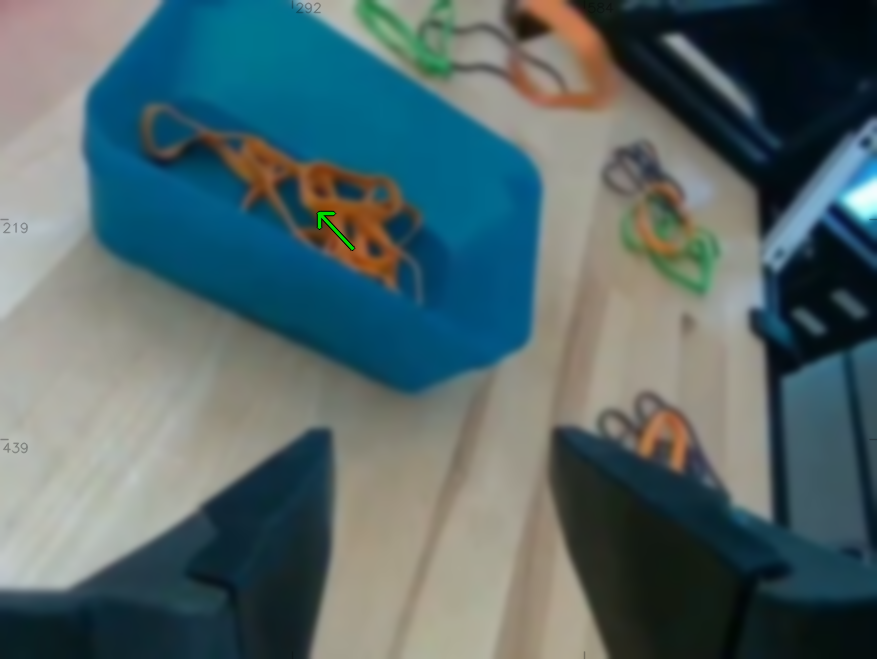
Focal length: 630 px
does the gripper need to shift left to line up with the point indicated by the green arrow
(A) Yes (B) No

A

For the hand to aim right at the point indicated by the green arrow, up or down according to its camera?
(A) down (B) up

B

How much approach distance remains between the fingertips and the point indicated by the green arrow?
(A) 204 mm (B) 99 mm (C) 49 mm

A

